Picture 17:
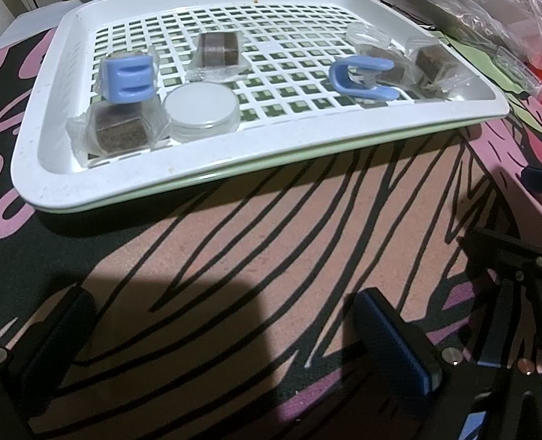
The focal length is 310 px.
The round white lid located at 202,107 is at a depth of 14.0 centimetres.
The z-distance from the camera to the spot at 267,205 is 14.2 centimetres.
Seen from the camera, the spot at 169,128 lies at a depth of 13.8 centimetres.
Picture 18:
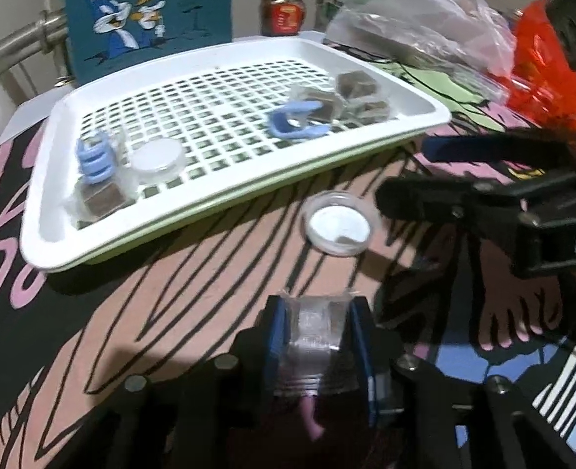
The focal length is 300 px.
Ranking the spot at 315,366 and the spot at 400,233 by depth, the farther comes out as the spot at 400,233.
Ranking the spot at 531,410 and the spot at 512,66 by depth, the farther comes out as the spot at 512,66.
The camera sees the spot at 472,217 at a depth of 9.3 centimetres.
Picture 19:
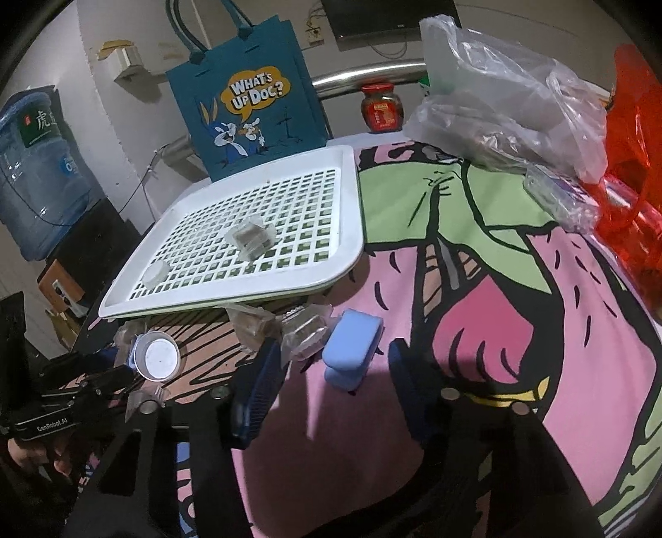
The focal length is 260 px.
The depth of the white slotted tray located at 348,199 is 19.7 centimetres.
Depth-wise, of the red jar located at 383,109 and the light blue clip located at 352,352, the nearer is the light blue clip.
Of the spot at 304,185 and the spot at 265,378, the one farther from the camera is the spot at 304,185.
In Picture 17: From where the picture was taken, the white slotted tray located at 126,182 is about 9.5 centimetres away.
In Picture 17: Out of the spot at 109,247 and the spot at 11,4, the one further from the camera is the spot at 11,4.
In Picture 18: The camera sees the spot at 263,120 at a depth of 23.0 centimetres.
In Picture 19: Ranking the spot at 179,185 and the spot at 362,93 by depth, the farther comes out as the spot at 179,185.
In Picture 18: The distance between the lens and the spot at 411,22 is 36.3 centimetres.
